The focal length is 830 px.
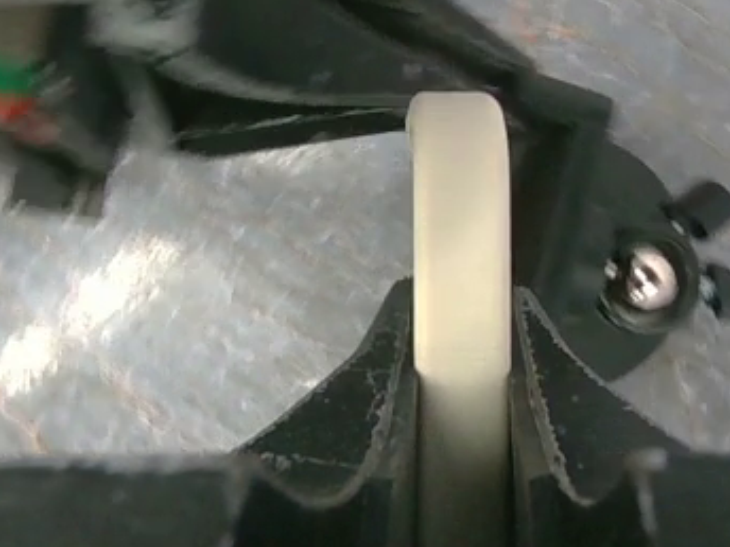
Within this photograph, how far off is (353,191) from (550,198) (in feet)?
0.658

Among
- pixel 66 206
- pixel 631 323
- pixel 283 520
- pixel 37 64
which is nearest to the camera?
pixel 283 520

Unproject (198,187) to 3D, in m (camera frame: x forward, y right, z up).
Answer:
(0.379, -0.072, 0.039)

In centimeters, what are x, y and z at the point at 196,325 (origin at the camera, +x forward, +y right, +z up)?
(37.8, -7.2, -2.1)

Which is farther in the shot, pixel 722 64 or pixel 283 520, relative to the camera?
pixel 722 64

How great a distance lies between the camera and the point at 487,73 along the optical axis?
166 mm

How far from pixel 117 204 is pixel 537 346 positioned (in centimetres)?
30.5

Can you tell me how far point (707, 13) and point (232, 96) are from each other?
0.925 feet

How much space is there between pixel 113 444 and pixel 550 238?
0.264 metres

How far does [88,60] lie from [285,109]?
0.268 feet

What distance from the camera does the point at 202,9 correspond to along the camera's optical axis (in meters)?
0.089

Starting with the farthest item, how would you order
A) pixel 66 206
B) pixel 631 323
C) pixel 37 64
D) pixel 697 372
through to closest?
pixel 697 372 > pixel 631 323 > pixel 66 206 > pixel 37 64

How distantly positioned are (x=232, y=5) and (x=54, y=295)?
31.4 centimetres

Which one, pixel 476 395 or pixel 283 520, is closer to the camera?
pixel 283 520

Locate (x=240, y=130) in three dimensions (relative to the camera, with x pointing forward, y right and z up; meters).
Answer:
(0.177, -0.026, 0.030)

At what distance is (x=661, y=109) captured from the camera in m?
0.359

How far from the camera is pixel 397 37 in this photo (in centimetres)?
14.5

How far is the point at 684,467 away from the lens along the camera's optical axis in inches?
1.35

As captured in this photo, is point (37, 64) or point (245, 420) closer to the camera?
point (37, 64)

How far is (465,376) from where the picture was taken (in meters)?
0.099

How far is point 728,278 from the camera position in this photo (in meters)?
0.189

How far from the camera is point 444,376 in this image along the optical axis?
0.100 metres

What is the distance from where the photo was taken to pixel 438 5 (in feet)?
0.489
